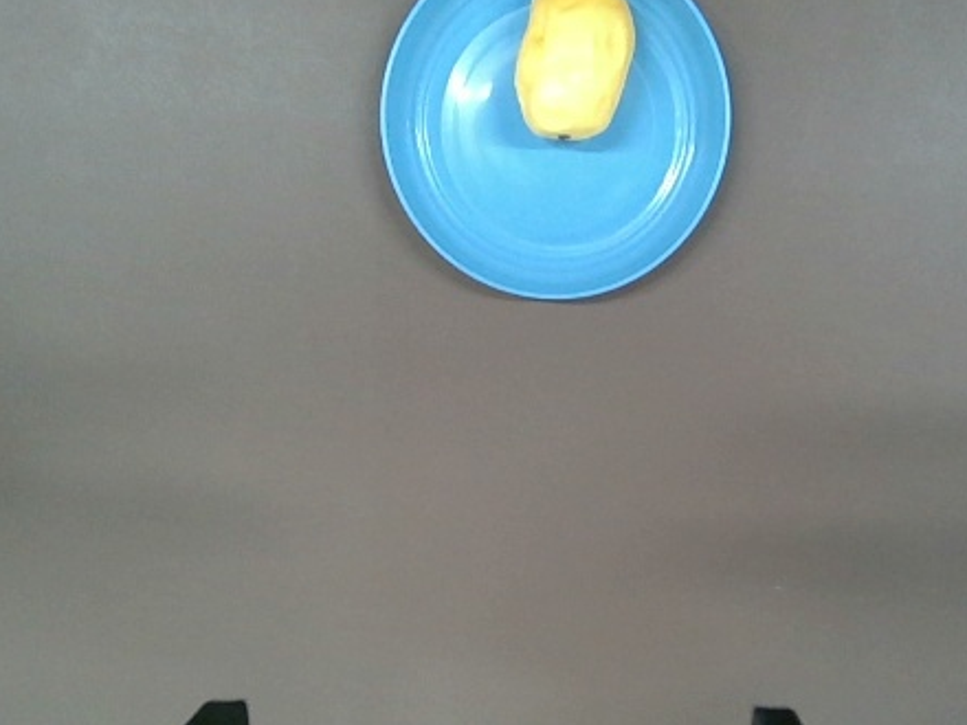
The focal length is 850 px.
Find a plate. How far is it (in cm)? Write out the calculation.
Pixel: (537, 216)
Edge pixels: (381, 115), (730, 115)
Apparent size = 730 − 381 = 349 px
True size ≈ 20.0 cm
Distance from the camera = focal length × true size ÷ apparent size = 850 × 20.0 ÷ 349 = 48.7 cm
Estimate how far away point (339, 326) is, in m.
0.536
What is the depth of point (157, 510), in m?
0.569
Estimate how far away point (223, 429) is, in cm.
55.4
